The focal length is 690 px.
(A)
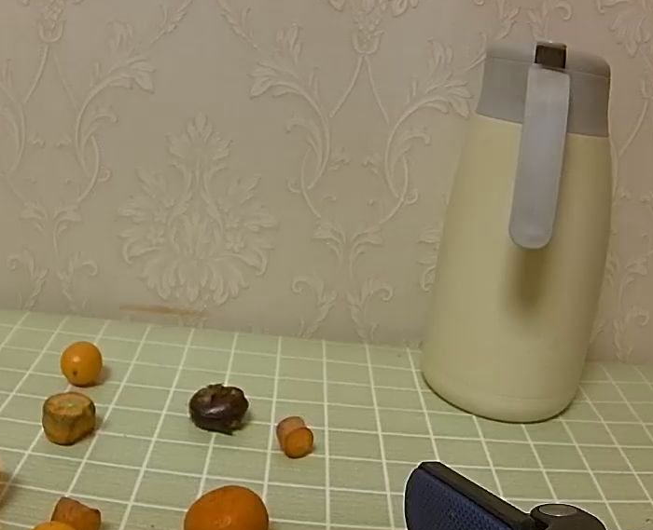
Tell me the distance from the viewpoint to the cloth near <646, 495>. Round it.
43 centimeters or so.
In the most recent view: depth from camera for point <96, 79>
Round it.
About 56 centimeters from the camera.
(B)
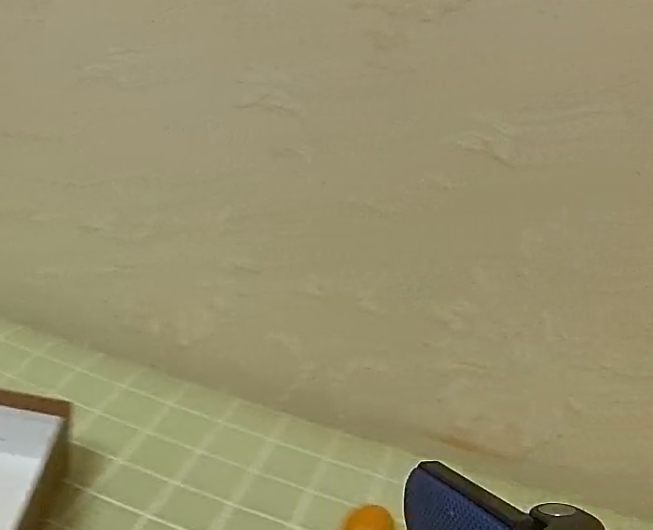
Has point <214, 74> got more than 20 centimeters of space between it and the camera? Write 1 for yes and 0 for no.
1
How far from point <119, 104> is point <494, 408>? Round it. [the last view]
34 centimeters
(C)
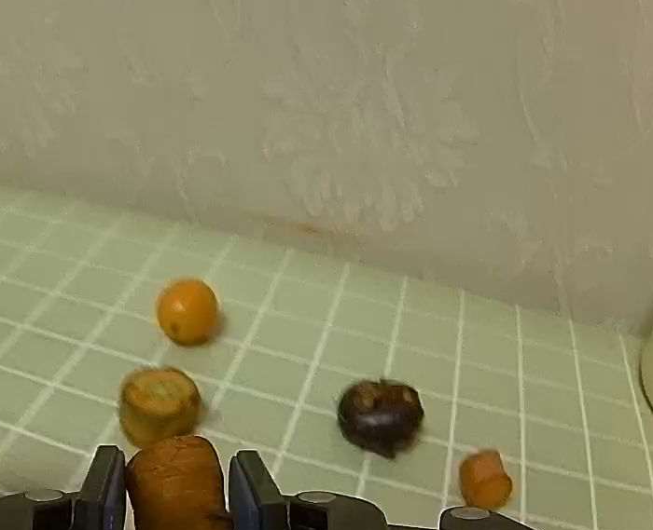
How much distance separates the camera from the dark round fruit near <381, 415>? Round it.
31 centimeters from the camera.
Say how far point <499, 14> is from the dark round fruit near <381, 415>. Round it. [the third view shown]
Somewhere around 24 centimeters.
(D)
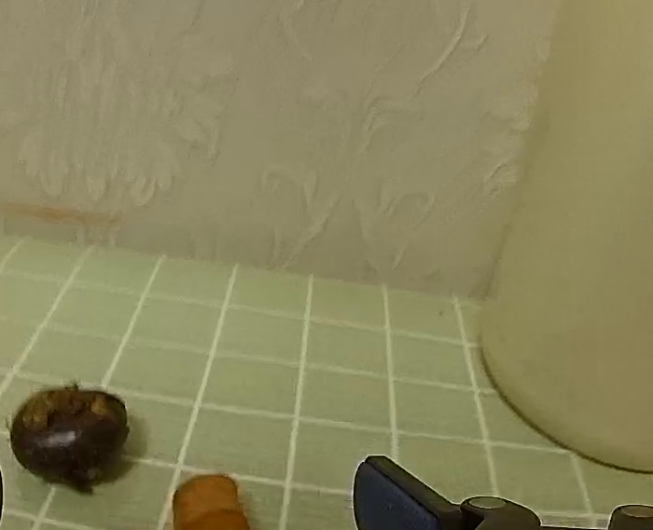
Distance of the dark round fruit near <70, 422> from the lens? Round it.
Roughly 21 centimeters.
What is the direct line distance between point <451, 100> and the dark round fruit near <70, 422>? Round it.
~23 centimeters
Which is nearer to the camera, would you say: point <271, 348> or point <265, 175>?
Looks like point <271, 348>.
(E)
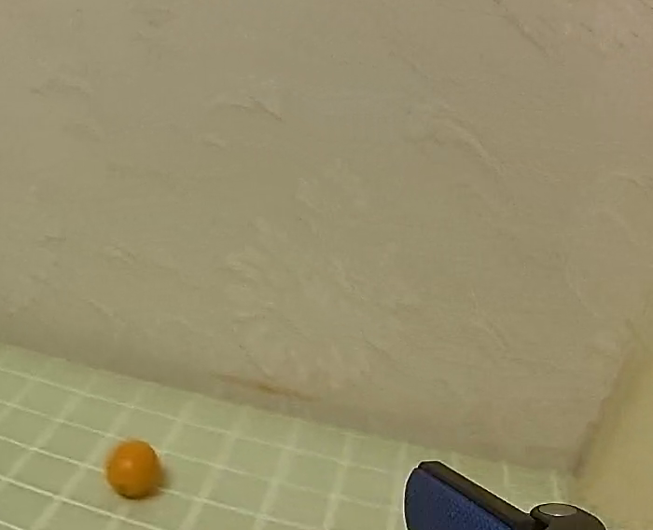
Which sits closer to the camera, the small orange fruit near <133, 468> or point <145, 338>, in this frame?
That would be the small orange fruit near <133, 468>.
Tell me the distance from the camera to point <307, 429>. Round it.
That's 47 centimeters.
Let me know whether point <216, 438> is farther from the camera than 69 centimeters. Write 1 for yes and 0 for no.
0
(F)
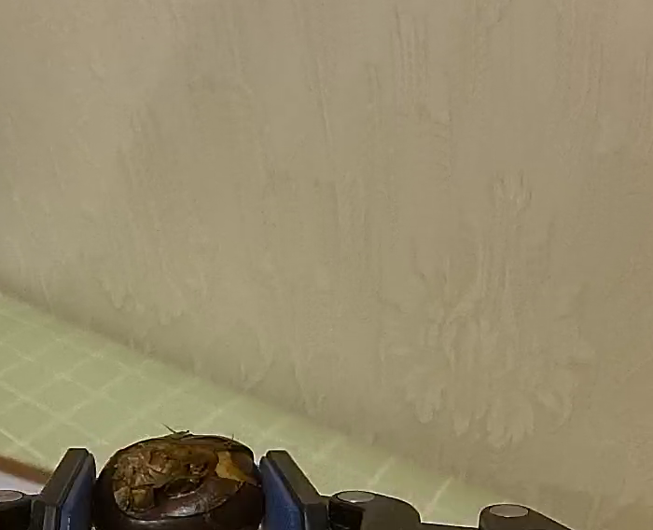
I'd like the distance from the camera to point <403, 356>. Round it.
44 centimeters from the camera.
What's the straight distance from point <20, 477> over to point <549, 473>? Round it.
Estimated: 31 centimeters.
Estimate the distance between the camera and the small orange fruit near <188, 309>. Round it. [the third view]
The depth is 34 centimeters.
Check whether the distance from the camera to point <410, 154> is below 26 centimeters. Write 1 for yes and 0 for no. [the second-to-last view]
0
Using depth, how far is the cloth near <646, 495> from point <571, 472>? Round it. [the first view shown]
My estimate is 6 centimeters.
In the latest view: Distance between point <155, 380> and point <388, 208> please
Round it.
About 20 centimeters apart.
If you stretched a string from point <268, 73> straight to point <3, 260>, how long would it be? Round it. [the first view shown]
Looks like 30 centimeters.
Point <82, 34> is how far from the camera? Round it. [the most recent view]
49 centimeters, roughly.
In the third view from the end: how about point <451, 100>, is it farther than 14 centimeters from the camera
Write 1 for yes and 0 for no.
1
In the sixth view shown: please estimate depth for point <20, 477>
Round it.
Point <20, 477> sits about 31 centimeters away.
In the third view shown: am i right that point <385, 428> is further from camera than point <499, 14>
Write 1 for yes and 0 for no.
0
